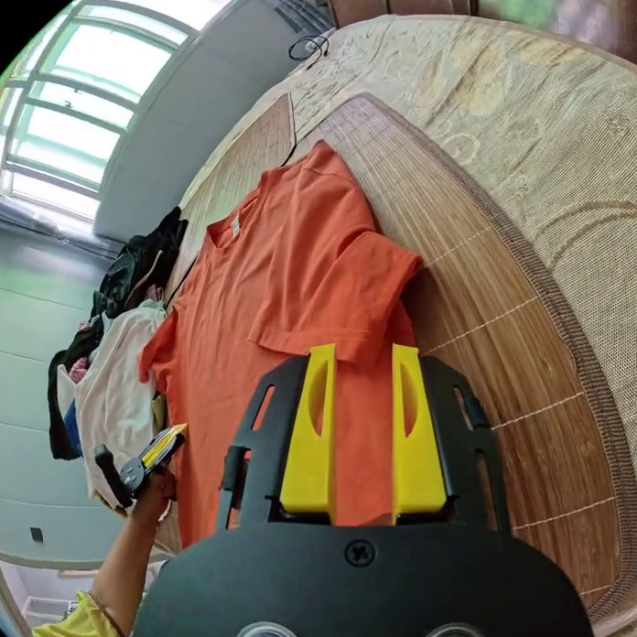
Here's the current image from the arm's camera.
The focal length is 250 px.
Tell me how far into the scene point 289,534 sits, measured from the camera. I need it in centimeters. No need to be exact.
4 cm
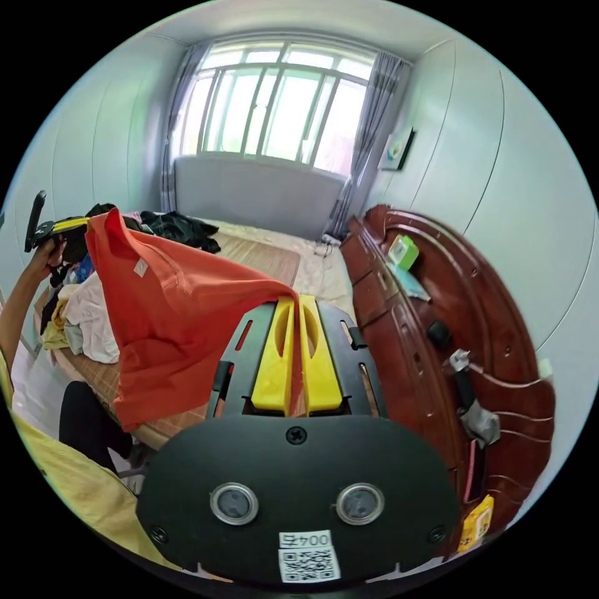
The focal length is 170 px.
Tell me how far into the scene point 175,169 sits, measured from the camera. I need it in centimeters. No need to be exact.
171 cm
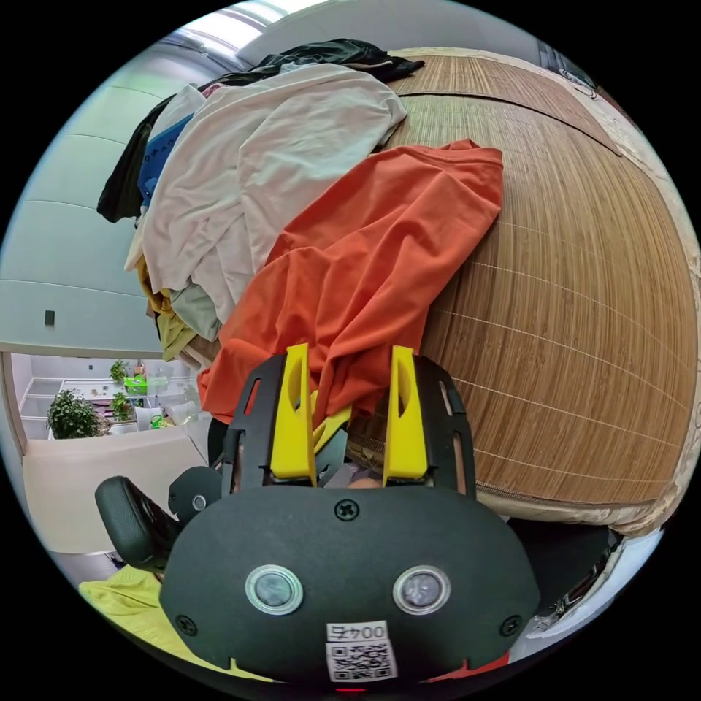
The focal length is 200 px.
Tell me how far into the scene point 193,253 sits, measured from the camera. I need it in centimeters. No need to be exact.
29 cm
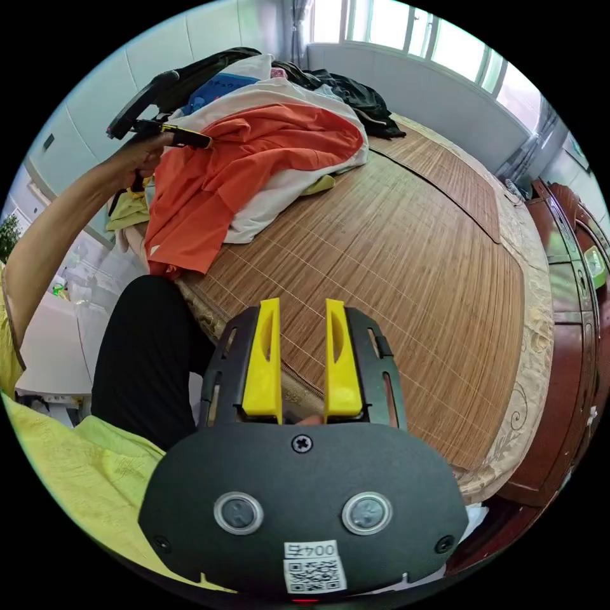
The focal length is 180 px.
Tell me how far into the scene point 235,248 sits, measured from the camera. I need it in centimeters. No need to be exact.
37 cm
